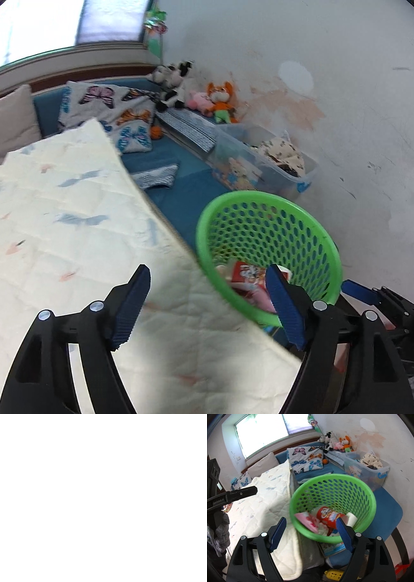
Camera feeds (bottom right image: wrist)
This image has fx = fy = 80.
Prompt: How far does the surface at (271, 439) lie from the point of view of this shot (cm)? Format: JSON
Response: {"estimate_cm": 144.1}

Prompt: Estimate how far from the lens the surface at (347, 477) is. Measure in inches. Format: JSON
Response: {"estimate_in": 11.3}

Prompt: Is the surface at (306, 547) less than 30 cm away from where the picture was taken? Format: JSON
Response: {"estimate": true}

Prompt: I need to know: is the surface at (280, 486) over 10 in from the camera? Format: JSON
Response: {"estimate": true}

